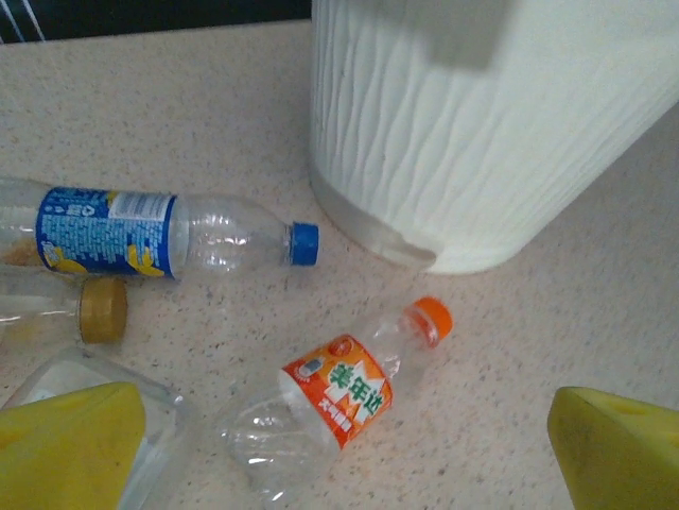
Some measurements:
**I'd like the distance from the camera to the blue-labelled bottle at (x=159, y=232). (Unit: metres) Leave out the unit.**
0.254

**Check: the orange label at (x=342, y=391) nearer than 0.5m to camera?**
yes

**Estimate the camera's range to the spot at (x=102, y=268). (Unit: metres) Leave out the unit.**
0.260

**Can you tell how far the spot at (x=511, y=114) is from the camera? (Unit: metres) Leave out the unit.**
0.188

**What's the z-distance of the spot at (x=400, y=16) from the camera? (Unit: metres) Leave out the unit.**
0.180

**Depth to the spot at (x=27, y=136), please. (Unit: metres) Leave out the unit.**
0.354

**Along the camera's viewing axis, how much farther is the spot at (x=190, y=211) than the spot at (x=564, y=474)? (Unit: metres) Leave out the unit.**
0.180

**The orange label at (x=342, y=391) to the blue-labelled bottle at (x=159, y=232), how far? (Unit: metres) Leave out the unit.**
0.146

